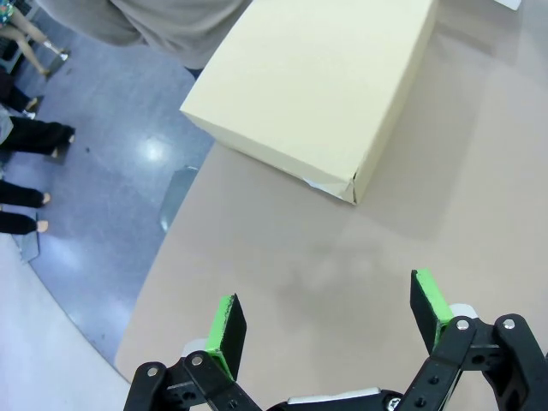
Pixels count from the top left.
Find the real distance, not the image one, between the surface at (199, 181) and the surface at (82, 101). 2177 mm
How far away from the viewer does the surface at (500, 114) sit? 358 mm
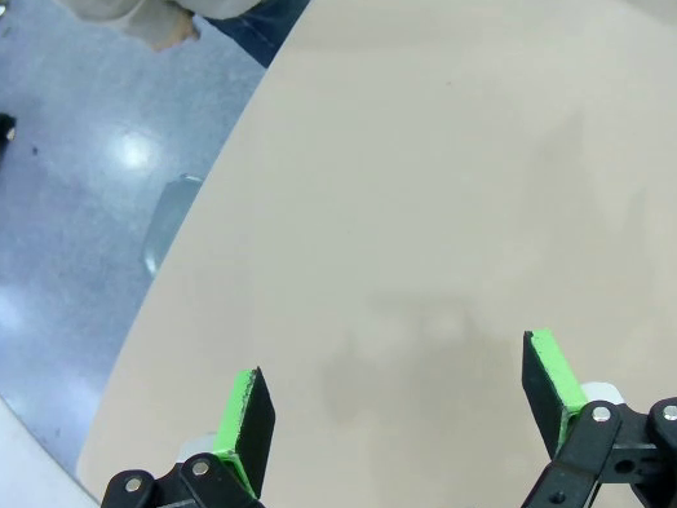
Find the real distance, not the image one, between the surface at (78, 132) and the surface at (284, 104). 1672 mm
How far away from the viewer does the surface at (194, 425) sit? 429 mm
